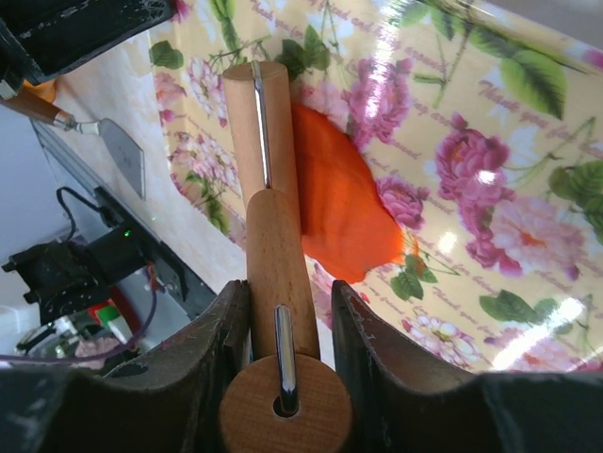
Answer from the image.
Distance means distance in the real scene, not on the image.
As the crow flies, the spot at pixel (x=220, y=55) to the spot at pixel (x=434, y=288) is 173 millimetres.
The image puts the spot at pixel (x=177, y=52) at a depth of 259 millimetres.
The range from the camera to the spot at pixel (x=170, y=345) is 86 millimetres.
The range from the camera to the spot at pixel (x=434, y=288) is 206 millimetres.
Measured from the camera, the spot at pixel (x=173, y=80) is 279 millimetres away.
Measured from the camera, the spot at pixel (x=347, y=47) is 168 millimetres away.
